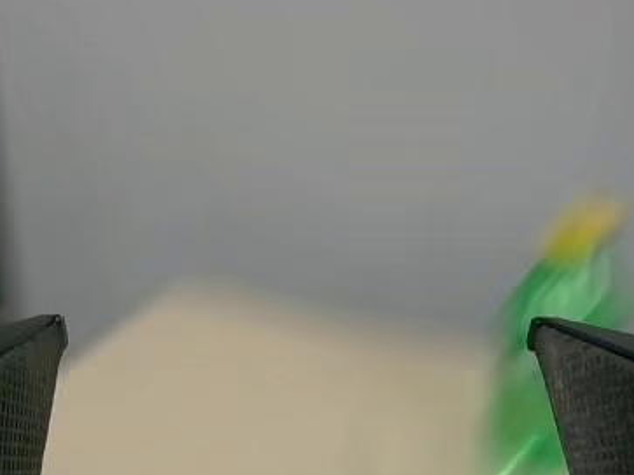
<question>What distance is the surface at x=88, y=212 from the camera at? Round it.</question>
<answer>0.80 m.</answer>
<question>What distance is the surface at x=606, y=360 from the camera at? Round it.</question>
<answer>0.09 m.</answer>
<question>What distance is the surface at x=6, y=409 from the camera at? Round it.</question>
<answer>0.07 m.</answer>
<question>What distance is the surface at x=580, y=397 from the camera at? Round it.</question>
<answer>0.09 m.</answer>
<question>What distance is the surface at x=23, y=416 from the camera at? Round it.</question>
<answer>0.08 m.</answer>
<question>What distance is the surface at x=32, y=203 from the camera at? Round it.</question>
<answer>0.81 m.</answer>
